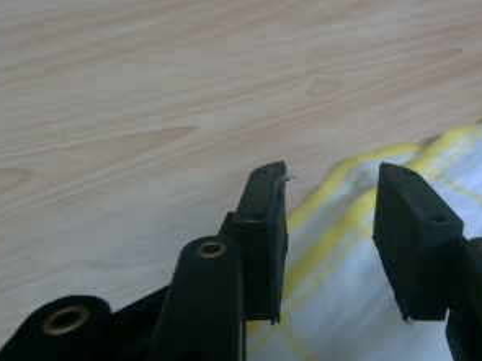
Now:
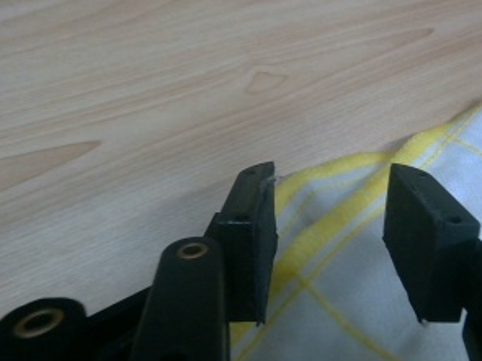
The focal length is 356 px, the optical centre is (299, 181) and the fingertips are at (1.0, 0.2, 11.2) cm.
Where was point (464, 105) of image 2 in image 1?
out of view
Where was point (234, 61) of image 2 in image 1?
[298, 69]
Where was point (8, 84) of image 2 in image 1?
[127, 81]
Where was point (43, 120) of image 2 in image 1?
[153, 109]
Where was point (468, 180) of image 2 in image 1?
out of view
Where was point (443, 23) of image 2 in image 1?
[471, 45]
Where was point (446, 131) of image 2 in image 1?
[474, 129]
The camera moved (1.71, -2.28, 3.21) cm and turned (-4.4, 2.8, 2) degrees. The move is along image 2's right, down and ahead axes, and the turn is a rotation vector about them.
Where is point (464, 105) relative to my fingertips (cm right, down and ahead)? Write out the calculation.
Same point in image 1: out of view, so can't triangulate
Depth by eye ≈ 17.6 cm
Right of the camera = (x − centre x) × depth / focal length = (464 − 299) × 17.6 / 356 = 8.2 cm
Down from the camera = (y − centre y) × depth / focal length = (105 − 181) × 17.6 / 356 = -3.8 cm
From the fingertips = (right, down, depth) − fingertips = (8.2, -3.8, 17.6) − (1.0, 0.2, 11.2) = (7.2, -4.0, 6.4) cm
Between the fingers? no
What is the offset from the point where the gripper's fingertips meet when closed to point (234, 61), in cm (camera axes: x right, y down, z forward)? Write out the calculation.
Same point in image 1: (298, 69)
Lens distortion: small
Corrected for the turn = (298, 69) rotated by (4.4, -2.8, -2) degrees = (276, 38)
Disparity in x = 276 − 234 = 42 px
Pixels from centre = 276 − 299 = -23 px
Depth = (focal length × move right − pixels from centre × move ahead) / disparity = (356 × 1.71 − (-23) × 3.21) / 42 = (608.76 − (-73.83)) / 42 = 682.59 / 42 = 16.3 cm
Right of the camera = (x − centre x) × depth / focal length = (234 − 299) × 16.3 / 356 = -3.0 cm
Down from the camera = (y − centre y) × depth / focal length = (61 − 181) × 16.3 / 356 = -5.5 cm
From the fingertips = (right, down, depth) − fingertips = (-3.0, -5.5, 16.3) − (1.0, 0.2, 11.2) = (-4.0, -5.7, 5.1) cm
Between the fingers? no
